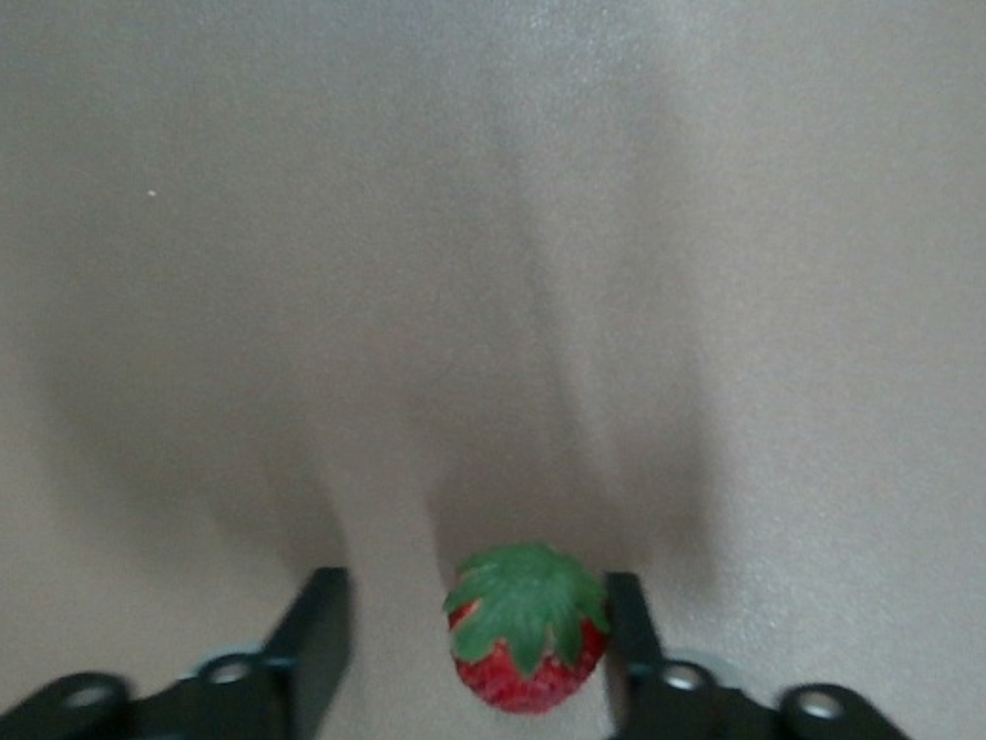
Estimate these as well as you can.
Find the true width of the bumpy red strawberry. (Unit: centimeters)
Answer: 2.9
